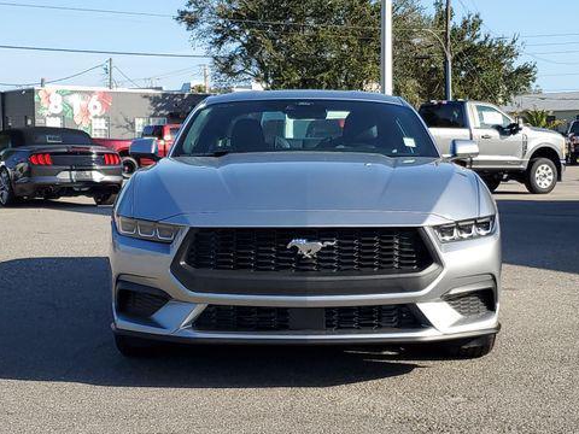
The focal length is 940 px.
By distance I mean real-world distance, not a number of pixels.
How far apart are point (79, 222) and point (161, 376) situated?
30.0 ft

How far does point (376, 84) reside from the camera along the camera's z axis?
4656cm

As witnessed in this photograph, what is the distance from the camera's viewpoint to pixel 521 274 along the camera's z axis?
8.75 meters

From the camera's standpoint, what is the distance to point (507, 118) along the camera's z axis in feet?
66.4

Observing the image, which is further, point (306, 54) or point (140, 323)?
point (306, 54)

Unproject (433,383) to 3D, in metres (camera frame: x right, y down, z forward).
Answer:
(0.78, 0.90, 5.04)

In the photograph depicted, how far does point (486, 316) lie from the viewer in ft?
16.3

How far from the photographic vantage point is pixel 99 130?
5467 centimetres

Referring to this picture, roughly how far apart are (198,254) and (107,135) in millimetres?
51190

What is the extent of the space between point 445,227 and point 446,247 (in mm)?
110

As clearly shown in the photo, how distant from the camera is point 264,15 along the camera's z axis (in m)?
45.5

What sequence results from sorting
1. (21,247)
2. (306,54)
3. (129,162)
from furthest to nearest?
(306,54) → (129,162) → (21,247)

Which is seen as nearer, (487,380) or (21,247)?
(487,380)

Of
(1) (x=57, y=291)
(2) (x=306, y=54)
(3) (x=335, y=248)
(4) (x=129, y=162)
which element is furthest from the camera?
(2) (x=306, y=54)

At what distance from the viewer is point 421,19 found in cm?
4728

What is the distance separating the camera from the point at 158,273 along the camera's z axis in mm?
4782

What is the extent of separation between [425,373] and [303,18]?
41627 mm

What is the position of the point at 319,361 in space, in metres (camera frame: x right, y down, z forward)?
(0.18, 0.86, 5.56)

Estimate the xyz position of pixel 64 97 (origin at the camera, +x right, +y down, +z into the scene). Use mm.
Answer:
(-12695, -6779, 53418)

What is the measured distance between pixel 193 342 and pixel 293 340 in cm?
51

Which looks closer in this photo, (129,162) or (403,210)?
(403,210)

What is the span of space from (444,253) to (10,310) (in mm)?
3838

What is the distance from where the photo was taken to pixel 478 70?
48820mm
